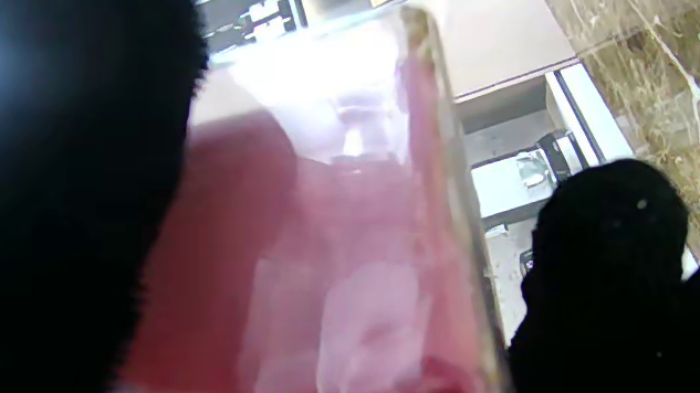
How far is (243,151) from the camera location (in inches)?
3.68

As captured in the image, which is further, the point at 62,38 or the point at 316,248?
the point at 316,248

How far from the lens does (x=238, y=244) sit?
8.3 centimetres

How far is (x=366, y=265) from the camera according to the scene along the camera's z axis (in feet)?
0.251

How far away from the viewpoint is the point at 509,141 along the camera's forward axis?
772mm

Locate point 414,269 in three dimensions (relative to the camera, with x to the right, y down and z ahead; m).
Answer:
(0.008, 0.009, 0.074)

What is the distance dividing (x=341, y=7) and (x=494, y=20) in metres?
0.258

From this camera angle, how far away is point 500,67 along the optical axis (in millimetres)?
833

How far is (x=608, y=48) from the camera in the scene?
54.0cm

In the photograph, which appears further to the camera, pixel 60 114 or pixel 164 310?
pixel 164 310

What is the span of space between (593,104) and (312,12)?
514 mm

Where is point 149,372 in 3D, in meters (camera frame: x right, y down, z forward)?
(-0.025, 0.022, 0.074)

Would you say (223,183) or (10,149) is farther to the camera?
(223,183)

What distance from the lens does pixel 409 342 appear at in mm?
68

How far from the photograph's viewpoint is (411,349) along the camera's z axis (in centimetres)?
6.8

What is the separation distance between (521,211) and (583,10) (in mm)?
227

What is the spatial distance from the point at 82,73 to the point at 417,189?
4.2 centimetres

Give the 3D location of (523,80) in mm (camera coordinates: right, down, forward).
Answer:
(224, -147, 803)

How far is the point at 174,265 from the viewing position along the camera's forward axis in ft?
0.271
